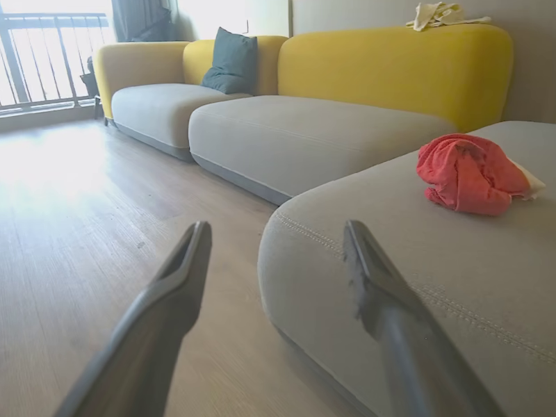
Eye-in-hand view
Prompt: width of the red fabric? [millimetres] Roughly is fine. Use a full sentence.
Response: To fit around the red fabric, the fingers should spread 114 millimeters.

